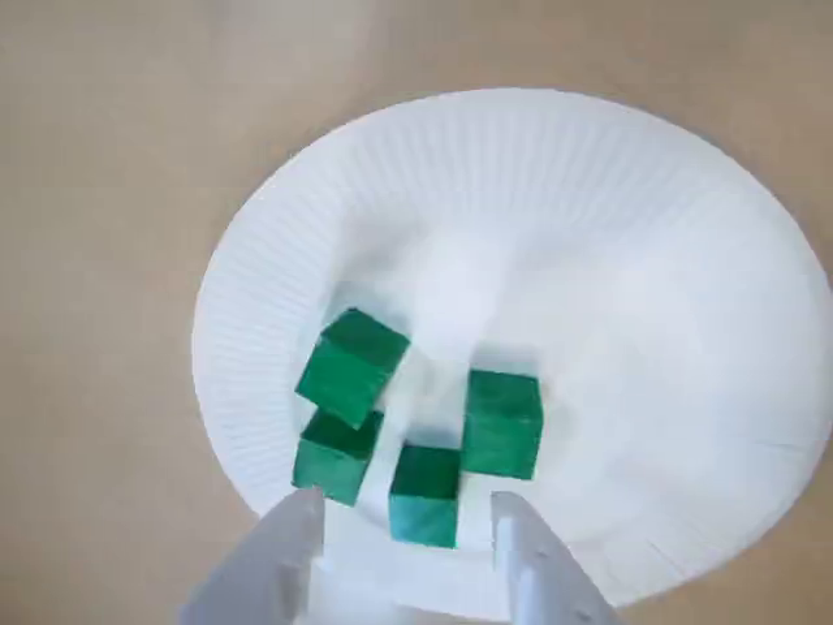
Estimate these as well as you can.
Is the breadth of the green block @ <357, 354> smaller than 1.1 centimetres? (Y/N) N.
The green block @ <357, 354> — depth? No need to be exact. Roughly 12 centimetres.
